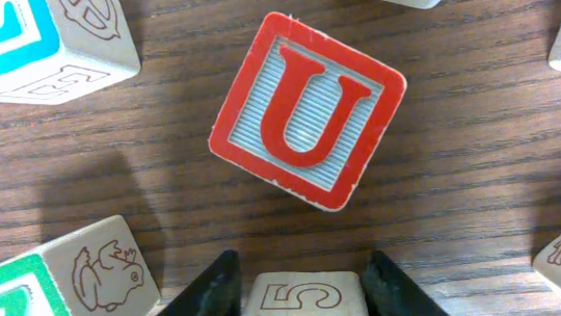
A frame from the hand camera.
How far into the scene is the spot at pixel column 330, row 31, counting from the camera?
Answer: Around 9.1 cm.
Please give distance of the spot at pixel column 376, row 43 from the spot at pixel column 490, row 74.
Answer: Around 3.2 cm.
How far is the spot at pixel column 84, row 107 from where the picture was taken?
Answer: Around 10.2 cm.
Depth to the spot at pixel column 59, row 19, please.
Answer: Around 7.0 cm.
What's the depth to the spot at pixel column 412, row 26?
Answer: Around 8.8 cm.
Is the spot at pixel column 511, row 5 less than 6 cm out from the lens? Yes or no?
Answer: No.
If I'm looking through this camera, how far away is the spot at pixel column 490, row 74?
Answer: Around 8.6 cm.
